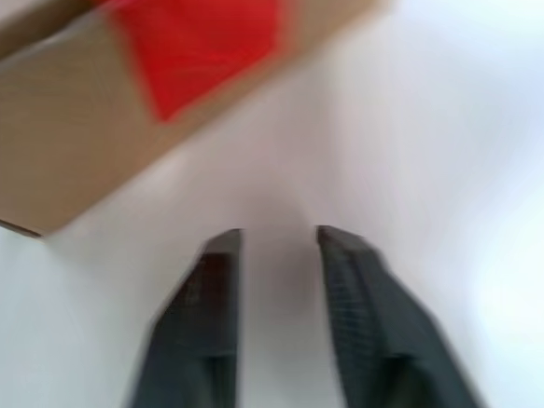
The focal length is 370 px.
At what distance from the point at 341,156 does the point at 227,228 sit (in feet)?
0.14

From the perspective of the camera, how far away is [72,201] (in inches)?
4.07

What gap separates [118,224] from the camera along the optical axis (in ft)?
0.38

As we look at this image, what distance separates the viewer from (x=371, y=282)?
0.07 metres

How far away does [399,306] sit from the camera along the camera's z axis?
0.07 metres

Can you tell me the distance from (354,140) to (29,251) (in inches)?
4.39

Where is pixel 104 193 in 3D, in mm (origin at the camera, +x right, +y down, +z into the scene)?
(-52, -3, 111)

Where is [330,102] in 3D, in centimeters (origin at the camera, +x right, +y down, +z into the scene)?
(2.0, -3.5, 12.6)

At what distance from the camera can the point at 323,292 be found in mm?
95

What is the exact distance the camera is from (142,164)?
0.392 ft

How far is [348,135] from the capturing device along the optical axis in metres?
0.12

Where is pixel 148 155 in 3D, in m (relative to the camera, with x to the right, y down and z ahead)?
(-0.040, -0.016, 0.118)

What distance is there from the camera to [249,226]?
11.0 cm

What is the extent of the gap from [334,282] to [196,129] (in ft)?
0.24

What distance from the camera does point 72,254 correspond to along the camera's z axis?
114 mm

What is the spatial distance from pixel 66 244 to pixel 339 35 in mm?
117
